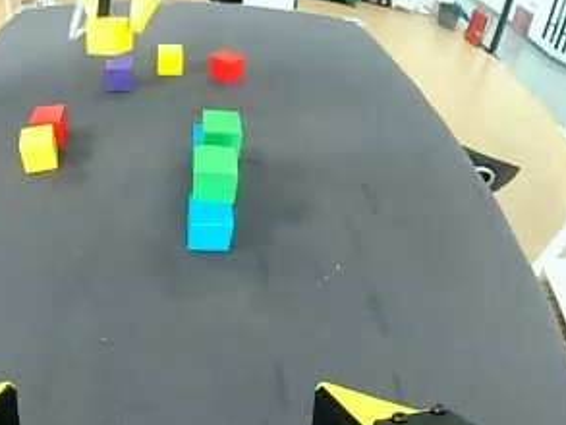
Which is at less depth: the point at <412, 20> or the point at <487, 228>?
The point at <487, 228>
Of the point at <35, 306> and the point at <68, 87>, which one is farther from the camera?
The point at <68, 87>
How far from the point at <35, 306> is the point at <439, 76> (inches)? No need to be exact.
126 inches
